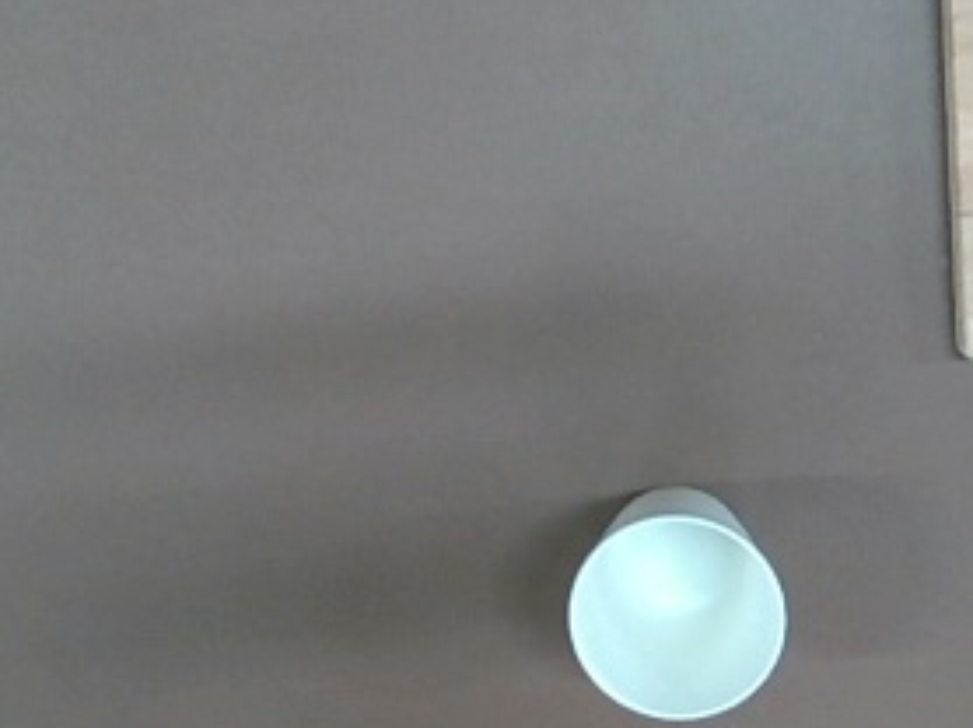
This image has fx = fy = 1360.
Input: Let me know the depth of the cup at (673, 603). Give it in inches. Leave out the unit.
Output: 21.2
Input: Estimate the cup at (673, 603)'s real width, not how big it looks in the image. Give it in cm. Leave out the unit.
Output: 8.2
